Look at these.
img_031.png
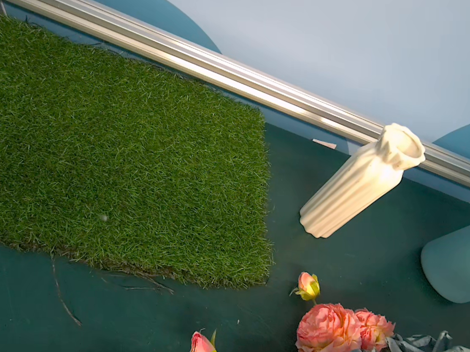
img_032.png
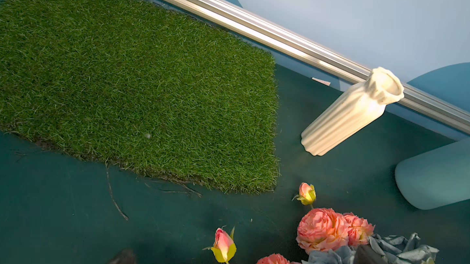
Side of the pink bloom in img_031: right.
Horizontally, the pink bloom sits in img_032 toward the right.
